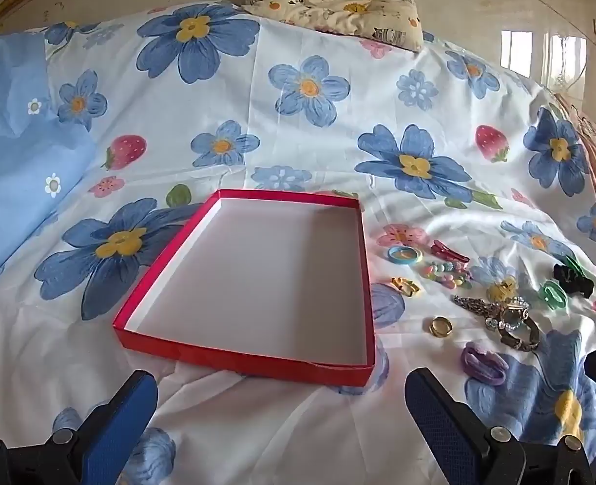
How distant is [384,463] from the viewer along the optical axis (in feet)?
0.50

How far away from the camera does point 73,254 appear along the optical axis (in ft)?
1.16

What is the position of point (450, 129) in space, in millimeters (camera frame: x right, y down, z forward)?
(387, -301, 665)

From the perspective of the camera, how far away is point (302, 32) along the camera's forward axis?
1.820 feet

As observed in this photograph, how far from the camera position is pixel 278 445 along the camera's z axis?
0.16 meters

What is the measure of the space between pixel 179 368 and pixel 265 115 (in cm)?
55.1

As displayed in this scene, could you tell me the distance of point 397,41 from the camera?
592 millimetres

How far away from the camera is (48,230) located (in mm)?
413

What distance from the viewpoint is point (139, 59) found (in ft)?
1.73

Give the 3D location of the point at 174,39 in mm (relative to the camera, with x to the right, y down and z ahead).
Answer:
(-260, -465, 518)

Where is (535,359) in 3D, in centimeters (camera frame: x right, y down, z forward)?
(24.1, 10.5, 21.4)

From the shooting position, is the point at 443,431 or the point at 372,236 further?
the point at 372,236

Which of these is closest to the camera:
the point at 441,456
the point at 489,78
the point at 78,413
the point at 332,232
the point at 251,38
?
the point at 441,456

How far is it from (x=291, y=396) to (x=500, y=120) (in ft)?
2.82

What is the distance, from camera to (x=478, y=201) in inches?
22.06

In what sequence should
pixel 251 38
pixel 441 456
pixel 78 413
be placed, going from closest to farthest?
1. pixel 441 456
2. pixel 78 413
3. pixel 251 38

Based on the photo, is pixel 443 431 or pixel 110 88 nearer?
pixel 443 431

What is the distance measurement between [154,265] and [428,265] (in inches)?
12.82

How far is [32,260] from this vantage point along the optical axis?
0.34 metres

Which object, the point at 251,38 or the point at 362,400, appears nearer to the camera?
the point at 362,400

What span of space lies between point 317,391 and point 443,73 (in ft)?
2.58

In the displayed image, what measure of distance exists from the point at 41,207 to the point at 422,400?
65.2cm

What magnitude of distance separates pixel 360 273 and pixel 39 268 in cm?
44.5
